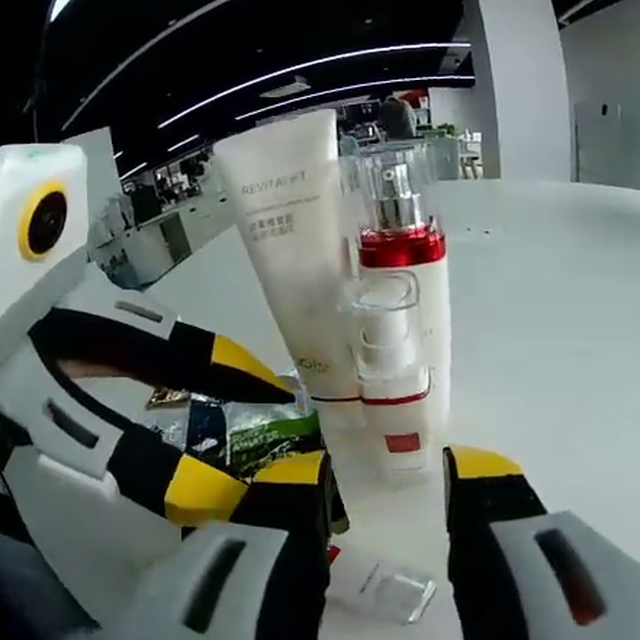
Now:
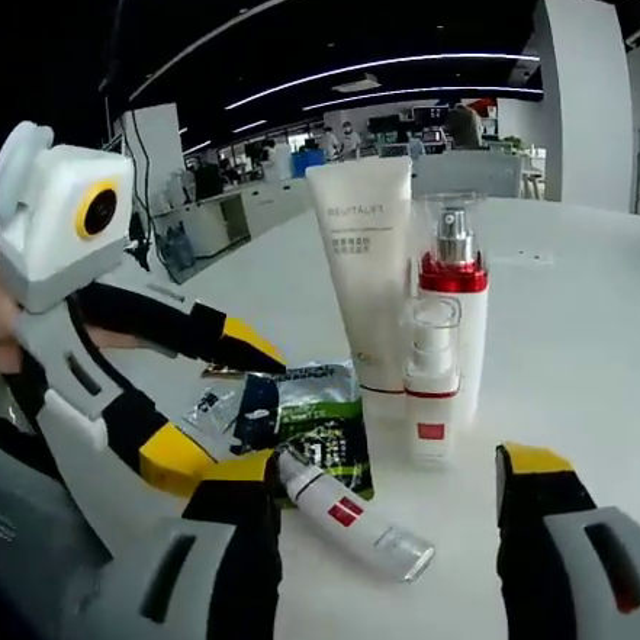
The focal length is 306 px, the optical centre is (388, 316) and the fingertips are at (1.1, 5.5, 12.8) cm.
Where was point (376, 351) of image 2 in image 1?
[321, 355]
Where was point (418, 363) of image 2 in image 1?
[370, 361]
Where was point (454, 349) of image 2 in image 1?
[416, 337]
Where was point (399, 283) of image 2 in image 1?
[336, 264]
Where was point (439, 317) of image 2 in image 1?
[390, 297]
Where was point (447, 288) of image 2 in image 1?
[396, 261]
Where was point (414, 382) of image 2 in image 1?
[368, 386]
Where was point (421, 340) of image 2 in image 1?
[371, 330]
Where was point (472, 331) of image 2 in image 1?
[435, 312]
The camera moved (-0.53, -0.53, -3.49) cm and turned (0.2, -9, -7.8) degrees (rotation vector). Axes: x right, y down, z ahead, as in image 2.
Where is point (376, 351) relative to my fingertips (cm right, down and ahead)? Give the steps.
In image 1: (321, 355)
Lens distortion: too large to triangulate
Depth: about 19.8 cm
Right of the camera = (x - centre x) * depth / focal length = (376 - 388) * 19.8 / 306 = -0.8 cm
Down from the camera = (y - centre y) * depth / focal length = (351 - 316) * 19.8 / 306 = 2.3 cm
From the fingertips = (right, down, depth) - fingertips = (-0.8, 2.3, 19.8) - (1.1, 5.5, 12.8) = (-1.9, -3.2, 7.0) cm
Between the fingers? no
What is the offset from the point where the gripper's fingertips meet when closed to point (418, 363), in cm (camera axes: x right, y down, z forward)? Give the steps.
In image 1: (370, 361)
Lens distortion: small
Without the rotation = (370, 361) rotated by (-0.2, 9, 7.8) degrees = (412, 363)
Disparity in x = 412 - 418 = -6 px, too small to triangulate
Depth: about 14.2 cm
Right of the camera = (x - centre x) * depth / focal length = (418 - 388) * 14.2 / 306 = 1.4 cm
Down from the camera = (y - centre y) * depth / focal length = (363 - 316) * 14.2 / 306 = 2.2 cm
From the fingertips = (right, down, depth) - fingertips = (1.4, 2.2, 14.2) - (1.1, 5.5, 12.8) = (0.3, -3.3, 1.4) cm
Between the fingers? no
